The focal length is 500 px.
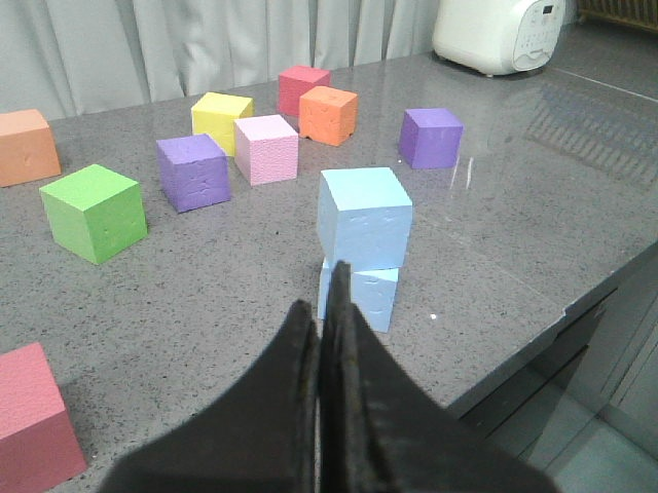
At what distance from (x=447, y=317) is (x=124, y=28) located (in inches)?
23.45

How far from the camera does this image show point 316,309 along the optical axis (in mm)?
442

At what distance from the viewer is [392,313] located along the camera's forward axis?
1.456ft

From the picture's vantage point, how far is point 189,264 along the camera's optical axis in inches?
18.88

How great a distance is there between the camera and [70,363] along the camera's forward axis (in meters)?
0.379

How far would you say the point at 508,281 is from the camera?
1.612 feet

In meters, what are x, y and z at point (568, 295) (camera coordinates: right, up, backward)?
(0.226, -0.068, -0.482)

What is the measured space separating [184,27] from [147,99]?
125 millimetres

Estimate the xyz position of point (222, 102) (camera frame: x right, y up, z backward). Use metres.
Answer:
(-0.140, 0.158, -0.658)

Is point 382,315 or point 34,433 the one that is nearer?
point 34,433

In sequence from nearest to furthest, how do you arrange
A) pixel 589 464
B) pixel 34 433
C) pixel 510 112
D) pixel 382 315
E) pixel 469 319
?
pixel 34 433 < pixel 382 315 < pixel 469 319 < pixel 510 112 < pixel 589 464

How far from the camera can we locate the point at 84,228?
0.446m

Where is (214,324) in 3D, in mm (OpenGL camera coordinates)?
(-96, -83, -420)

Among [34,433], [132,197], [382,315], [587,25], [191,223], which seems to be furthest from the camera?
[587,25]

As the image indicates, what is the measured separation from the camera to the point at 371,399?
73 millimetres

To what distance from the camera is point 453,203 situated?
1.985ft

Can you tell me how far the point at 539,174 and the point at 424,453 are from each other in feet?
2.247

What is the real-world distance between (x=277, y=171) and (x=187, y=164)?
0.395ft

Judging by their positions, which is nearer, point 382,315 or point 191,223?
point 382,315

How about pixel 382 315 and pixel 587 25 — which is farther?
pixel 587 25

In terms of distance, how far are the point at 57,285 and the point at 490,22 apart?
2.765 feet

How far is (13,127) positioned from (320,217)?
37.5 cm

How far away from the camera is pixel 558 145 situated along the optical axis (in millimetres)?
762
